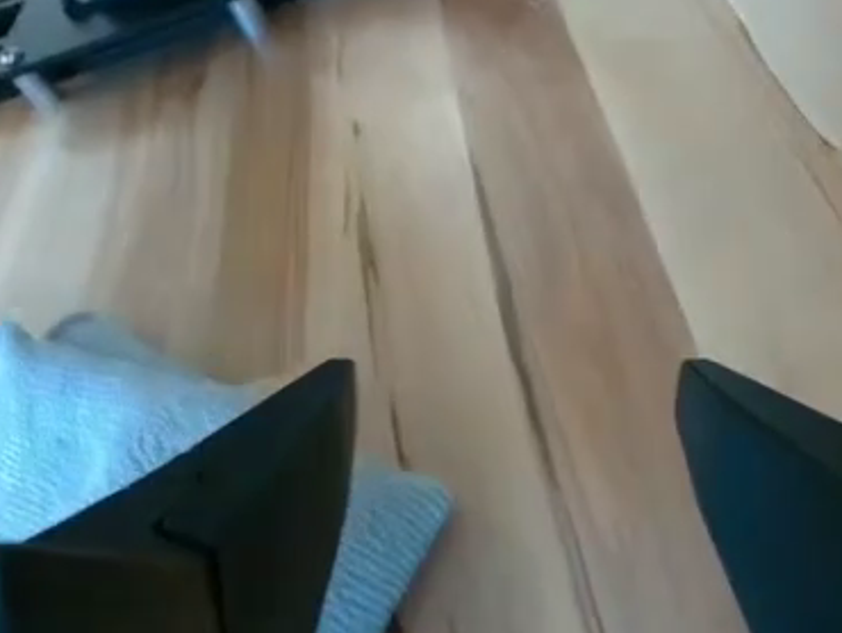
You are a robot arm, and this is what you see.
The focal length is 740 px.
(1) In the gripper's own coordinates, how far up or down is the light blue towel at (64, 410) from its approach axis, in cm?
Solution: Down: 3.7 cm.
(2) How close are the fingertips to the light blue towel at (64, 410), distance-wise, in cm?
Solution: Roughly 12.7 cm.
